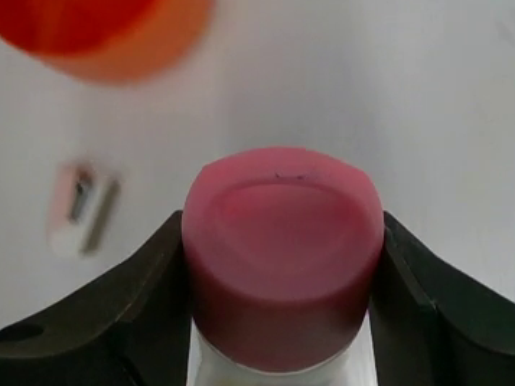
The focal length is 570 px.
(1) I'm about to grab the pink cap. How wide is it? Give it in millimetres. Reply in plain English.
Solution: Roughly 38 mm.
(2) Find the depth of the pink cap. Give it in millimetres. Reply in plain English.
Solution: Depth: 114 mm.
